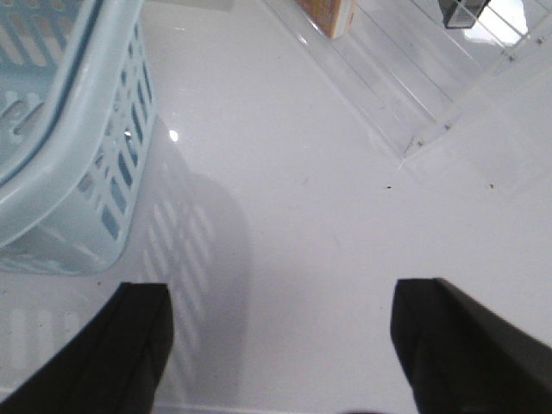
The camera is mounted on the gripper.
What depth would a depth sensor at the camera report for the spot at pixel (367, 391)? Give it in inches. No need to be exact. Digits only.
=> 12
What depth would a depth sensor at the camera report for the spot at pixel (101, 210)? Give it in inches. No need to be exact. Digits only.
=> 10
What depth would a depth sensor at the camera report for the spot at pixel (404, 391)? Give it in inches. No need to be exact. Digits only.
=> 12
